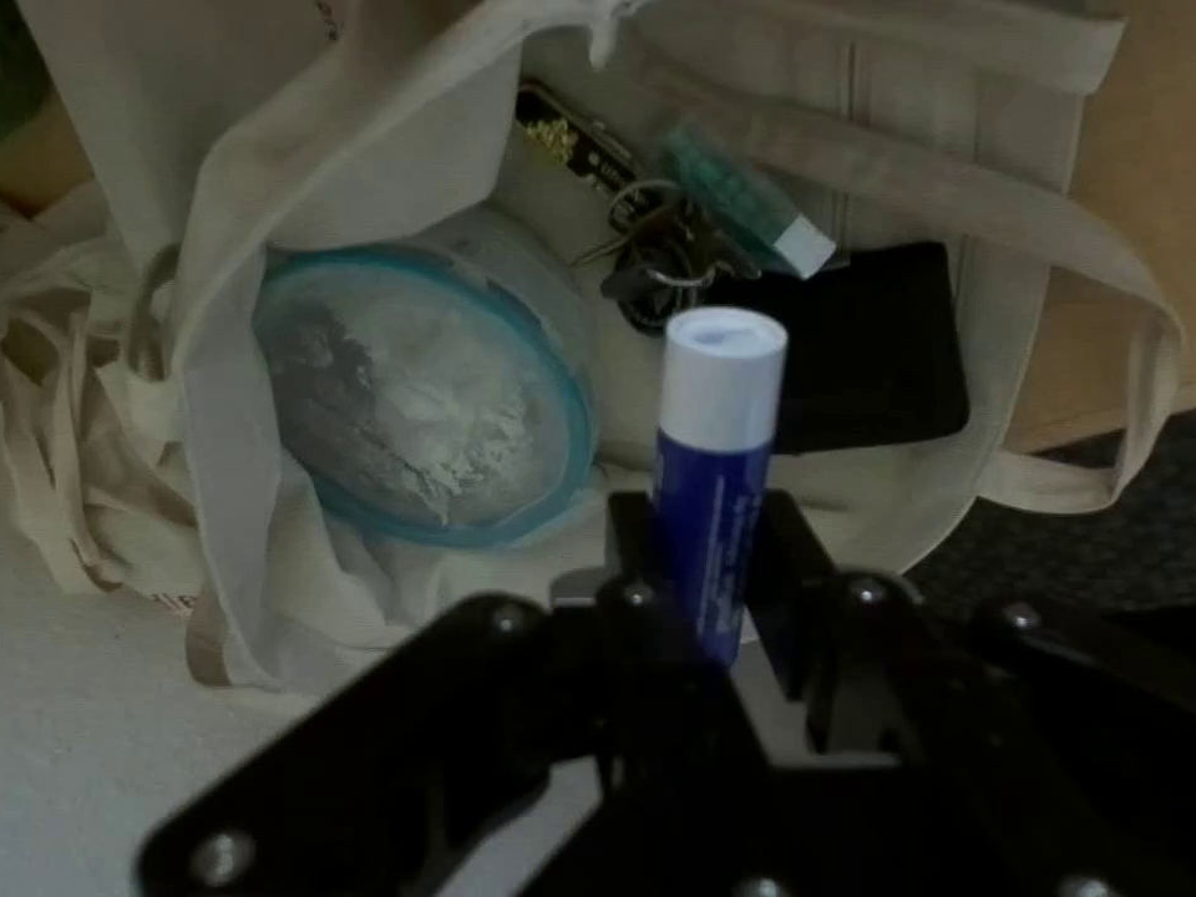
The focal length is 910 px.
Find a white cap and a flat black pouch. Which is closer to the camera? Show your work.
White cap: pixel (723, 386), depth ~ 13.8 cm
Flat black pouch: pixel (880, 356), depth ~ 36.7 cm
Depths: 13.8 < 36.7
Closer: white cap
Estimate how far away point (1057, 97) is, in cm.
29.1
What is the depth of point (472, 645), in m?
0.113
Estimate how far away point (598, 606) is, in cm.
12.5
